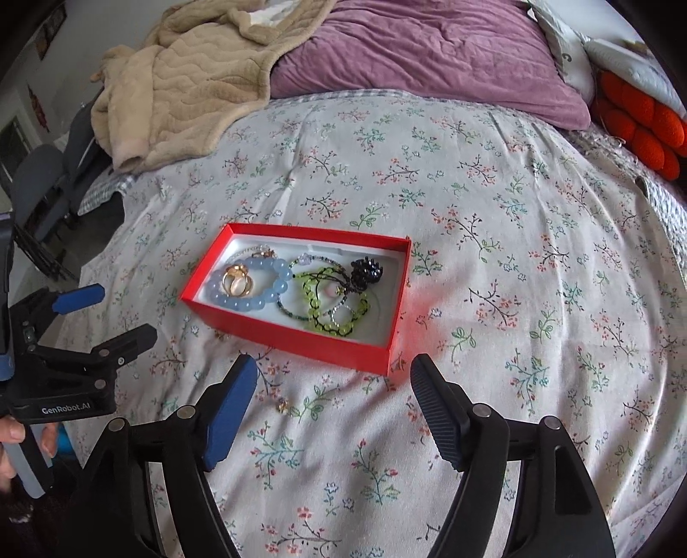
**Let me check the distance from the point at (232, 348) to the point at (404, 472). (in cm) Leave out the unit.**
18.0

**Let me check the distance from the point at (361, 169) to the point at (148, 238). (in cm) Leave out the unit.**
39.0

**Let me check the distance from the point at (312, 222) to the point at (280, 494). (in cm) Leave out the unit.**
27.3

